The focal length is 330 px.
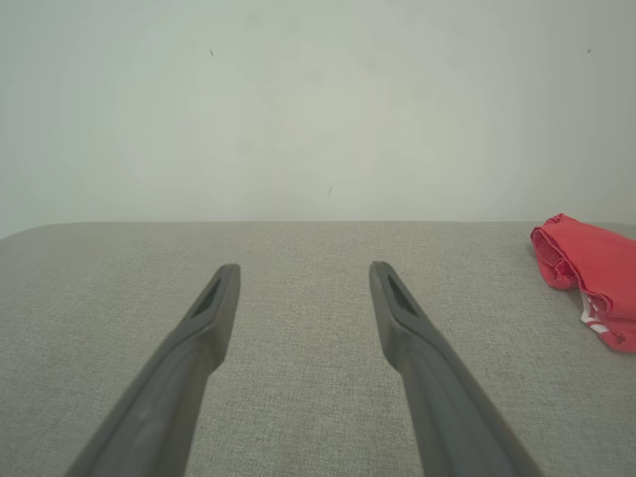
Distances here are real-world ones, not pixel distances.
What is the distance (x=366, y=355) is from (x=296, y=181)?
442 mm

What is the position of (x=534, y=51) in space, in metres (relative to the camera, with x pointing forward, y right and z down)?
(0.475, 0.309, -0.267)

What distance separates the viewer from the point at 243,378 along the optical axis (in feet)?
0.731

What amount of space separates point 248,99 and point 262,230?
10.43 inches

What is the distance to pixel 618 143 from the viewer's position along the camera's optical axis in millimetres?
493

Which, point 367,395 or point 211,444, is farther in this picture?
point 367,395

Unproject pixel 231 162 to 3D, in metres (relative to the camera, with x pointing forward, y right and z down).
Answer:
(0.631, -0.165, -0.144)

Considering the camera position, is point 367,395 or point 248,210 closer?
point 367,395

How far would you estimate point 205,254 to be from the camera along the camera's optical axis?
39.3 cm

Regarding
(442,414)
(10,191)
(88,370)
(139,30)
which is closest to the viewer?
(442,414)

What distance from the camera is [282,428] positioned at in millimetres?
189

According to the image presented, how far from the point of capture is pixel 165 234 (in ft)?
1.522

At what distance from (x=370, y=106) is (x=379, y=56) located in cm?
7.1

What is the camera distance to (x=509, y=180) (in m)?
0.547

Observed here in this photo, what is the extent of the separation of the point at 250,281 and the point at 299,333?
96 millimetres

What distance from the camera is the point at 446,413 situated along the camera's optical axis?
6.2 cm

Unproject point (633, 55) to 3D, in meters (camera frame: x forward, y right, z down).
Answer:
(0.450, 0.439, -0.256)

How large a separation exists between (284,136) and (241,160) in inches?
3.83

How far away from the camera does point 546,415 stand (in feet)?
0.596

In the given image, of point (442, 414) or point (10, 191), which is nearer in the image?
point (442, 414)

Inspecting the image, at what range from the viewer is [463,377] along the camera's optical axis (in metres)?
0.068

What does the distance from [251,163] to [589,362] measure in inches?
22.22

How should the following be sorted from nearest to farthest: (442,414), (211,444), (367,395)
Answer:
(442,414), (211,444), (367,395)
